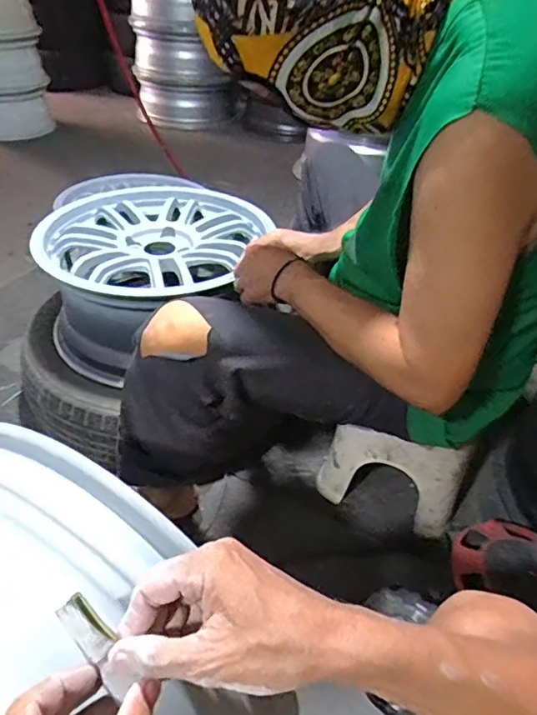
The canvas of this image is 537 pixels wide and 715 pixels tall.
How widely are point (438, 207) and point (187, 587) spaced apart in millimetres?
375

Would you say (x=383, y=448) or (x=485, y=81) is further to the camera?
(x=383, y=448)

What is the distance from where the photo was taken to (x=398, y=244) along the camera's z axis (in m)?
0.569

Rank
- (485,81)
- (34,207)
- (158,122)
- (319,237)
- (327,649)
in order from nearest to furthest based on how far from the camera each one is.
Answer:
(327,649)
(485,81)
(319,237)
(34,207)
(158,122)

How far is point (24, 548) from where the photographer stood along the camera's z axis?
40.8 cm

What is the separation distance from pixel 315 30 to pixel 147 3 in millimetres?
2005

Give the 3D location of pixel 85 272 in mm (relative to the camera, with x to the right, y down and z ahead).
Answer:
(-291, -135, 865)

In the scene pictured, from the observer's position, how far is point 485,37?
468 mm

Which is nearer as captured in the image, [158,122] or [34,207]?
[34,207]

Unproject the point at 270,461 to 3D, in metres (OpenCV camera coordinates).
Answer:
(0.004, 0.198, 1.039)

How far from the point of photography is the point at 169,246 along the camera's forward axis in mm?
979

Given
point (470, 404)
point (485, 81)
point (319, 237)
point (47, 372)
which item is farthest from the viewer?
point (47, 372)

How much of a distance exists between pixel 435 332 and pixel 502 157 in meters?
0.170

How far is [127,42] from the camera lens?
2.411 metres

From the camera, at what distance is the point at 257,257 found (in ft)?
2.399

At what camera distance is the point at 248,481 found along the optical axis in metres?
0.978

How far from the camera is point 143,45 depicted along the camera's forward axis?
228.0 centimetres

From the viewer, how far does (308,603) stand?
0.310 m

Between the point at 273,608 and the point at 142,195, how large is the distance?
92.9 centimetres

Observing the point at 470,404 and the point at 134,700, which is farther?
the point at 470,404

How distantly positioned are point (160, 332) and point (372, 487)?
0.535 meters

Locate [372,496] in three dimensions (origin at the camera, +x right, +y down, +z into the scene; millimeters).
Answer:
(181, 242, 948)

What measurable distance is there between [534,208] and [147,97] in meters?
2.283
